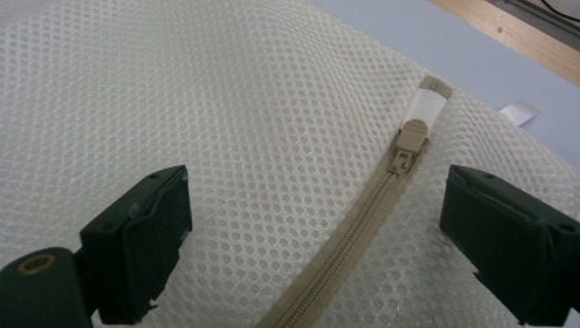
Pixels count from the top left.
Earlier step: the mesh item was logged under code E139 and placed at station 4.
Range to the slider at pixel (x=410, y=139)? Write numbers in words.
Eleven centimetres.
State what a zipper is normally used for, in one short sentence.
It is used to open and close an opening in fabric.
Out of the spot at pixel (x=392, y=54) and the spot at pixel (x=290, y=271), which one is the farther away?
The spot at pixel (x=392, y=54).
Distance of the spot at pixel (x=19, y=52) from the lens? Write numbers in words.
Thirteen centimetres.
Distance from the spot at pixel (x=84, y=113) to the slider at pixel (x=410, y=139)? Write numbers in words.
Thirteen centimetres.
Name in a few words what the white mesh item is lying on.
A pale, flat surface
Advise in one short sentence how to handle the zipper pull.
Grip the pull tab firmly and draw it gently along the line of the teeth while holding the mesh fabric steady.
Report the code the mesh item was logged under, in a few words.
Code E139
